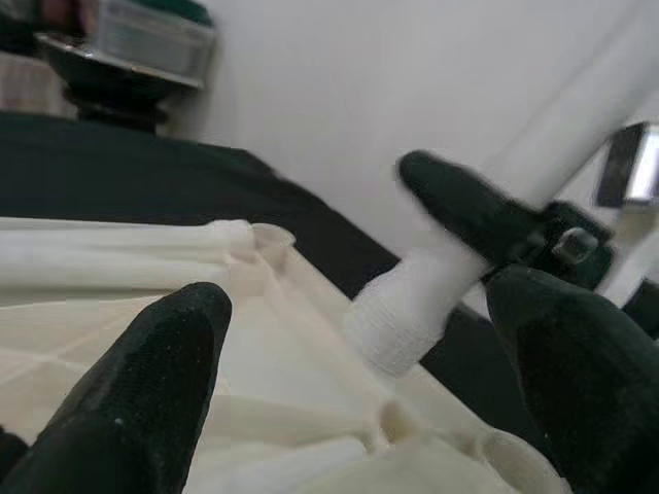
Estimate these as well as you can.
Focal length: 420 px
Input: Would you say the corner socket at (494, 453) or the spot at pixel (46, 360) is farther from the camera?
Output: The corner socket at (494, 453).
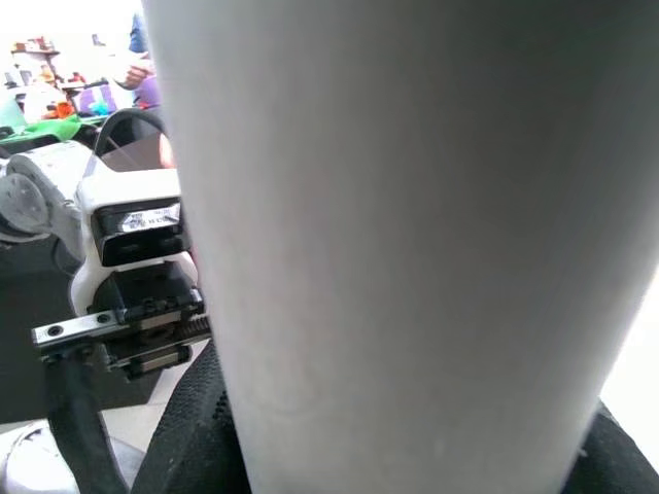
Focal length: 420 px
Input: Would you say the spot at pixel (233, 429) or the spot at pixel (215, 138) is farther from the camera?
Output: The spot at pixel (233, 429).
